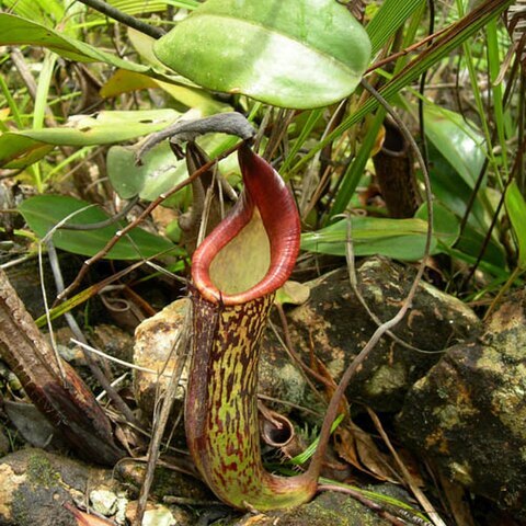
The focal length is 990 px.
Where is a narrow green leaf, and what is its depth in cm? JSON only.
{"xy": [87, 239], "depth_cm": 60.3}
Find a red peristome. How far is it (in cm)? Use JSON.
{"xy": [240, 215], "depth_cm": 48.3}
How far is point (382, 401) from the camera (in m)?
0.59
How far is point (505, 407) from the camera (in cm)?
52.4
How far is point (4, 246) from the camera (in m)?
0.65
